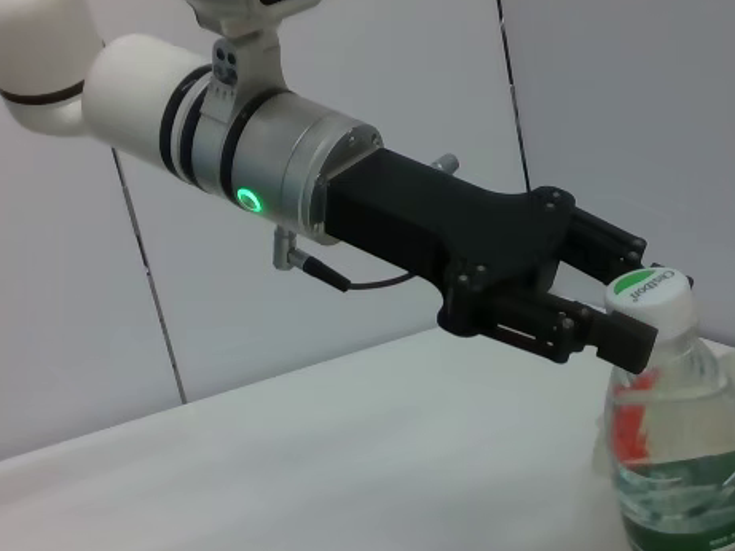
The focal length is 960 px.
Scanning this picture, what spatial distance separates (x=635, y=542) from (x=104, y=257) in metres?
0.622

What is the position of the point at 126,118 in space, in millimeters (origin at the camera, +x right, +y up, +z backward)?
(-108, 71, -448)

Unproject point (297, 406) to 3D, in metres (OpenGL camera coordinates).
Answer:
(-0.063, -0.118, -0.864)

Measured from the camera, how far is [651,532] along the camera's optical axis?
395 mm

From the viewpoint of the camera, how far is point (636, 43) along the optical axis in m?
0.806

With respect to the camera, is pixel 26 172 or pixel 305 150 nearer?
pixel 305 150

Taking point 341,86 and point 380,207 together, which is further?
point 341,86

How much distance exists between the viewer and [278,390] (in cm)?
91.4

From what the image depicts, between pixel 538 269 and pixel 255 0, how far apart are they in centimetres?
14.9

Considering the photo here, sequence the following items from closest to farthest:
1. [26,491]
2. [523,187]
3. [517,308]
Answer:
[517,308] < [26,491] < [523,187]

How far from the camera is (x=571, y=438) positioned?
0.681 m

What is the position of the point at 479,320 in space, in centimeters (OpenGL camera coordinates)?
(4.3, -1.8, -37.2)

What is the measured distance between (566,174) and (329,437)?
0.373 m

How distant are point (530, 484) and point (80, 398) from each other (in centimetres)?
47.1

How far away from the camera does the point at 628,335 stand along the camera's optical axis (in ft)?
1.189

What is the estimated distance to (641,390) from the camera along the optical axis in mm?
387

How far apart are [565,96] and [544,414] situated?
34.2 centimetres

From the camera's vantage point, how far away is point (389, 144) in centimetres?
96.7

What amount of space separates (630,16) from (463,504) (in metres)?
0.438

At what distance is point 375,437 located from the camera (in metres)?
0.759

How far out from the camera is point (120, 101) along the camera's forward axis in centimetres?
44.7

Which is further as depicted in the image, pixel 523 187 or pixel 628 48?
pixel 523 187

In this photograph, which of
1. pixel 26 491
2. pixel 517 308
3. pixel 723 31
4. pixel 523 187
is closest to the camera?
pixel 517 308
